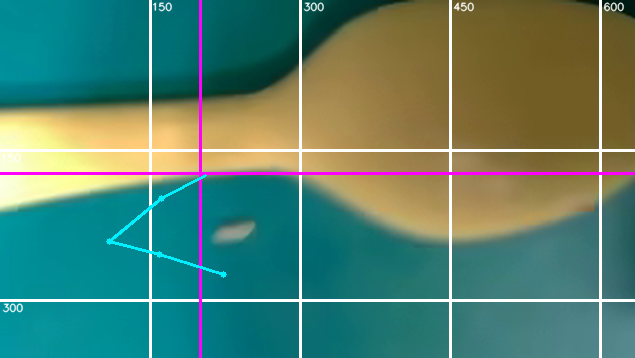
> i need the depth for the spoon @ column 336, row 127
0.109 m
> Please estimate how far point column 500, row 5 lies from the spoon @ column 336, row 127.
0.030 m
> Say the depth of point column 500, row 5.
0.097 m
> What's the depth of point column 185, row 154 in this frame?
0.126 m
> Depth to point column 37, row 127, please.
0.134 m
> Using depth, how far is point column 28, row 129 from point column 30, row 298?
0.042 m
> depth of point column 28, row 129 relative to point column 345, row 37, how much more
0.029 m
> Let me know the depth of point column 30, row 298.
0.158 m
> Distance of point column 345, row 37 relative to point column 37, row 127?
0.062 m
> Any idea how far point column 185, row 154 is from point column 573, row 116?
0.064 m
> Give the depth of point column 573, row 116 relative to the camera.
0.096 m
